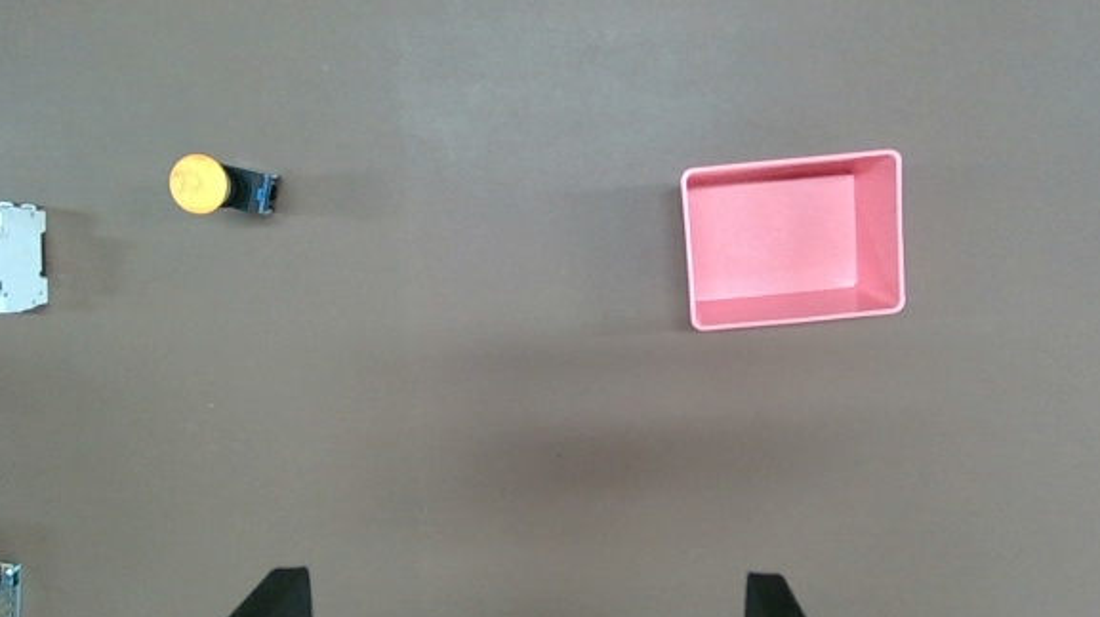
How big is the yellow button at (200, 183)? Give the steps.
True size ~ 3.9 cm
Opposite edges: (200, 155), (200, 214)
Apparent size = 214 - 155 = 59 px
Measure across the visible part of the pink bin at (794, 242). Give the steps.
True size ~ 15.0 cm
Opposite edges: (686, 250), (901, 230)
Apparent size = sqrt((901 - 686)**2 + (250 - 230)**2) = 216 px
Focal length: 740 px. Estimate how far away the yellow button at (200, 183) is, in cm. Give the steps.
Depth = focal length * true size / apparent size = 740 * 3.9 / 59 = 48.9 cm
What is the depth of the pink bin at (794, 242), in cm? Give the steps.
Depth = focal length * true size / apparent size = 740 * 15.0 / 216 = 51.4 cm
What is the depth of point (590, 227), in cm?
55.8
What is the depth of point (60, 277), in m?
0.575
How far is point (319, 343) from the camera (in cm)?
57.8
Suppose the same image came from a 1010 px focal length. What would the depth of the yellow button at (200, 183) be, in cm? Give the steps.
Depth = focal length * true size / apparent size = 1010 * 3.9 / 59 = 66.8 cm
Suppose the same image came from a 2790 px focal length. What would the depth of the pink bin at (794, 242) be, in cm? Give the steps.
Depth = focal length * true size / apparent size = 2790 * 15.0 / 216 = 193.8 cm
